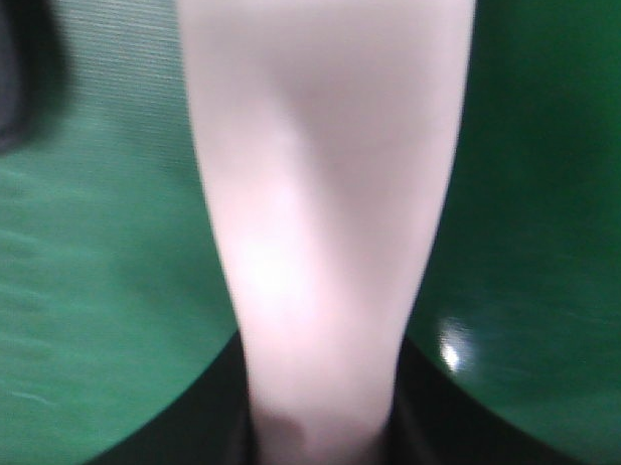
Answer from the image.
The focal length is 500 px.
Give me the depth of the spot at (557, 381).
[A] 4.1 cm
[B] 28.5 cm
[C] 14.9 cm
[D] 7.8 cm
[C] 14.9 cm

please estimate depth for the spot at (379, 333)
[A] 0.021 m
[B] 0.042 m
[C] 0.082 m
[C] 0.082 m

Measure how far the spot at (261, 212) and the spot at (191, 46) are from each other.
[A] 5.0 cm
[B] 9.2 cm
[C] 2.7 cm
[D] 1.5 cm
[C] 2.7 cm

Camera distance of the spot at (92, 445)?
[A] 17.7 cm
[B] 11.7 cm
[A] 17.7 cm

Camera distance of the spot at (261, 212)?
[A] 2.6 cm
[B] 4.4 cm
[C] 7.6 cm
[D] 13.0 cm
[C] 7.6 cm

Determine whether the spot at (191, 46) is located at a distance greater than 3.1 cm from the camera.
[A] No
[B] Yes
[B] Yes

